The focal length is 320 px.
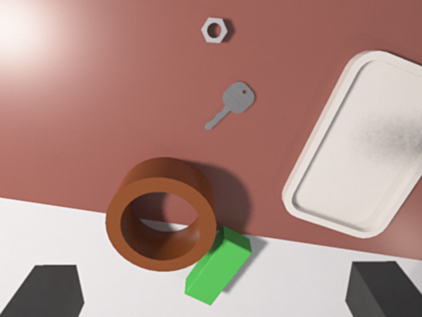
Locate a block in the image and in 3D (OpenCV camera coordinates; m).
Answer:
(217,266), at (0.007, 0.115, 0.347)

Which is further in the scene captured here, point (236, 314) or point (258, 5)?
point (236, 314)

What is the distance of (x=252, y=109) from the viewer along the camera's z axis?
1.013 feet

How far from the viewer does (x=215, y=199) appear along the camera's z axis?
34.6cm

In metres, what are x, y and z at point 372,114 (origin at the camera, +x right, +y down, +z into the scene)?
(0.152, -0.042, 0.309)

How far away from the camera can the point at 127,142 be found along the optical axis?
0.32 m

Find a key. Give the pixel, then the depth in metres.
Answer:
(233, 102), 0.303 metres

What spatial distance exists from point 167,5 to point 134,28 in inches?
1.37

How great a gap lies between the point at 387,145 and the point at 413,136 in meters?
0.02

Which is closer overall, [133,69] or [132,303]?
[133,69]

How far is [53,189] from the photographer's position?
33.9 cm

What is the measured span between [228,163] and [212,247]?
0.10m

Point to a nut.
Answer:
[220,36]

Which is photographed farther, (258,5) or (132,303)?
(132,303)

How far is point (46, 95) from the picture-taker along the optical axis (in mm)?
301

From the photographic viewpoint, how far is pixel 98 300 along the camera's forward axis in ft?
1.32

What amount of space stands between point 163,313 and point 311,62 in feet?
1.12

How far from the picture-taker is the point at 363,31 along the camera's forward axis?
0.930 ft

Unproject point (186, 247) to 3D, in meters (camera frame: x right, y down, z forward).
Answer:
(-0.024, 0.089, 0.322)

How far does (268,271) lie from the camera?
38.5 cm

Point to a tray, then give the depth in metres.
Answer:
(368,145), 0.321 metres
